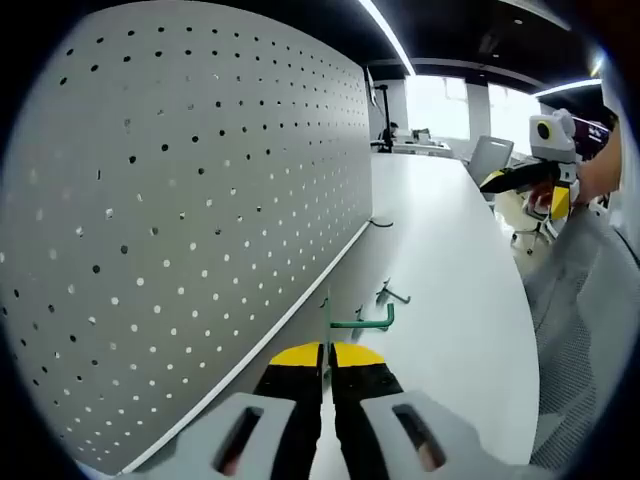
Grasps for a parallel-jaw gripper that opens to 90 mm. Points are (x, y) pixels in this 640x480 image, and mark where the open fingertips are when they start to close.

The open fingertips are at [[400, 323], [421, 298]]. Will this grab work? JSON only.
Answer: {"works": false, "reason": "misses"}

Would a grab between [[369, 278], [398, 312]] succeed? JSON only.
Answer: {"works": false, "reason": "slips"}

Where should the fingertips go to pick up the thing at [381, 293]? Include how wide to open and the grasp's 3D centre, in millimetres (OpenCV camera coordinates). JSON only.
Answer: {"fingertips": [[374, 313], [392, 278]], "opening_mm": 78, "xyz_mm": [88, 71, 286]}

